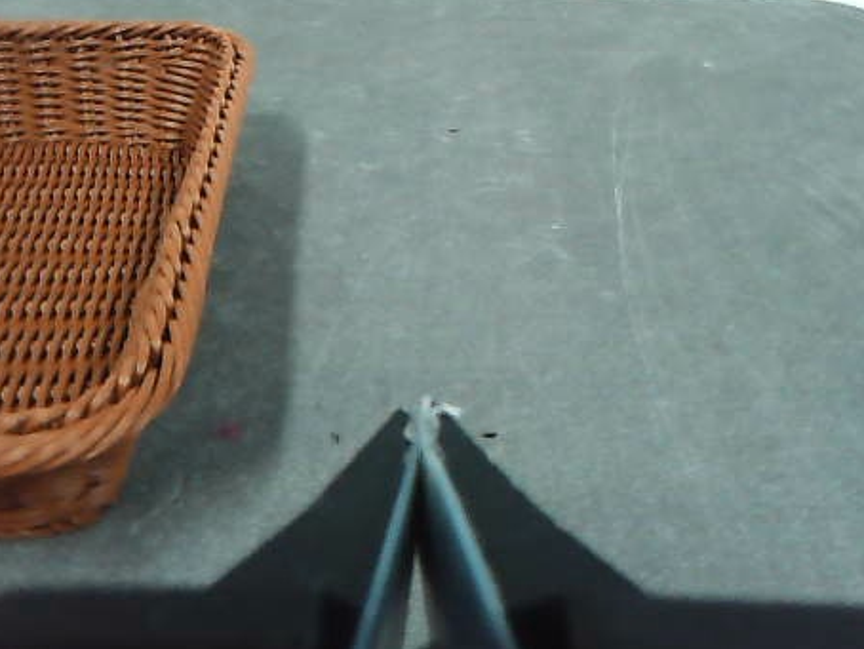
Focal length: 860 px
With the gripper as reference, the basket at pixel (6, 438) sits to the left.
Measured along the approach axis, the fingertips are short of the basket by 75 millimetres.
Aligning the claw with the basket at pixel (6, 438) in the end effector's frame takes 103 millimetres left and 43 millimetres down.
